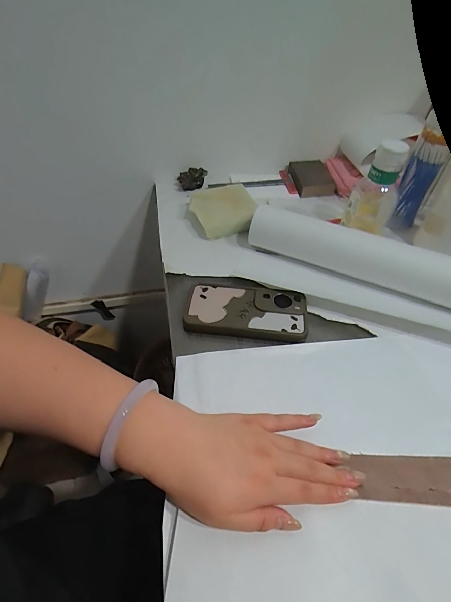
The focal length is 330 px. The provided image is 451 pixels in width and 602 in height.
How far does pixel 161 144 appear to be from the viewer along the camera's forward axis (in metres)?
0.528

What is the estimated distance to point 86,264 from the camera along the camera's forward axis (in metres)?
0.836

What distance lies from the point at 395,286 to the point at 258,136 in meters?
0.359

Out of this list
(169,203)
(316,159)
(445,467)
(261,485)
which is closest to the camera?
(261,485)

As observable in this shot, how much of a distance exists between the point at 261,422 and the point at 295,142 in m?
0.554

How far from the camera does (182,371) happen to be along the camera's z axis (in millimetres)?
398

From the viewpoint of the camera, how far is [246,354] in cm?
41.0

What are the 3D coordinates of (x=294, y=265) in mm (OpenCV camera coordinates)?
(109, -57, 526)

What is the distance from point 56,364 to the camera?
11.62 inches

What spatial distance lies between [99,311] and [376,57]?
832mm

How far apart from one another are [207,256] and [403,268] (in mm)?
293

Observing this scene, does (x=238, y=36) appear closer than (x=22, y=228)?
Yes

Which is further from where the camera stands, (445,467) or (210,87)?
(210,87)

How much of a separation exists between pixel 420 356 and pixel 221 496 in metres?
0.305

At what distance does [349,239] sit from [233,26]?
0.976ft

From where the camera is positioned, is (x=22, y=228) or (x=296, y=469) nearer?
(x=296, y=469)

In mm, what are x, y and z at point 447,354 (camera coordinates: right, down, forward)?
(283, 68, 422)

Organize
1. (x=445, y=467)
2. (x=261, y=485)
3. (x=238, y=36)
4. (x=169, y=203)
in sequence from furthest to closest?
(x=169, y=203)
(x=238, y=36)
(x=445, y=467)
(x=261, y=485)

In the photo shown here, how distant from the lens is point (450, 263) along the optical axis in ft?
1.456

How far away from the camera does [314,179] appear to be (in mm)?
641

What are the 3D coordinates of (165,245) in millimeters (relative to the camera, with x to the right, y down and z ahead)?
(-104, -96, 575)

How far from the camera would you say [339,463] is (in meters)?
0.325

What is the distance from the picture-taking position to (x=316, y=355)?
0.414m
